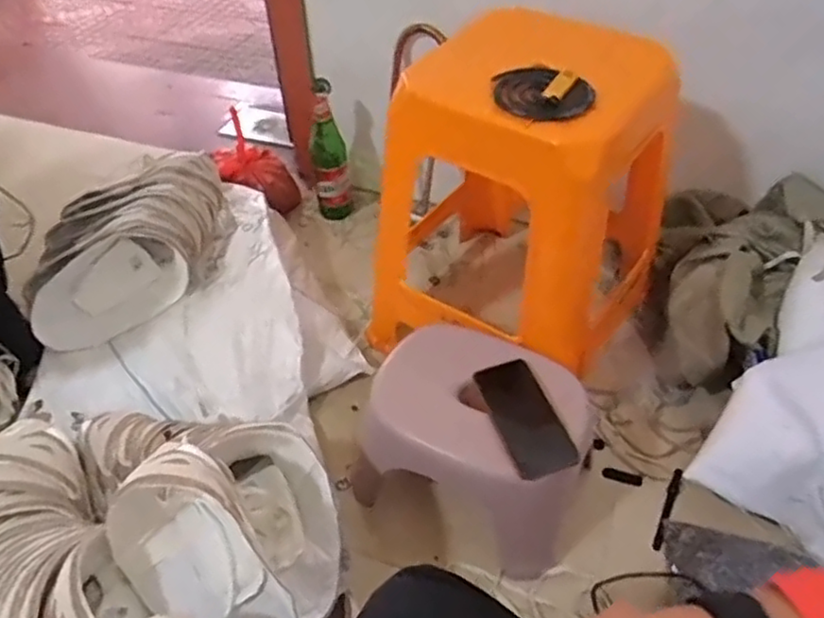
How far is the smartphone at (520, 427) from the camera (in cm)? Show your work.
Edges: (497, 364), (554, 473)
Real size parallel to the image plane ≈ 15.2 cm
Size in pixels = sqrt((554 - 497)^2 + (473 - 364)^2) = 123 px
Focal length ≈ 670 px
Depth = focal length * real size / size in pixels = 670 * 15.2 / 123 = 82.8 cm
